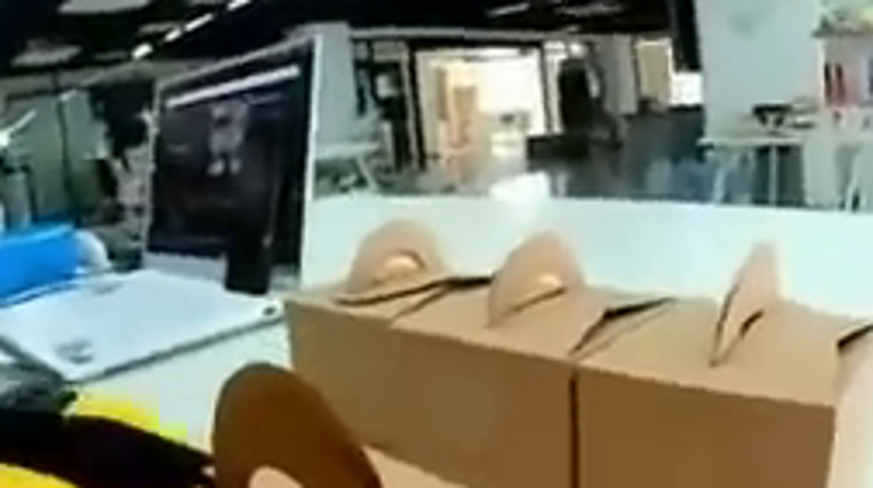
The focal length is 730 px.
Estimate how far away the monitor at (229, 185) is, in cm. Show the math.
Actual size ~ 22.7 cm
Endpoints: (223, 268), (240, 61)
Size in the image = sqrt((240 - 223)**2 + (268 - 61)**2) = 208 px
Distance from the camera = focal length * actual size / size in the image = 730 * 22.7 / 208 = 79.7 cm
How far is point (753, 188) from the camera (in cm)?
419.6
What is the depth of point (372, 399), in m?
0.353
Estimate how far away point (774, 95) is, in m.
4.313
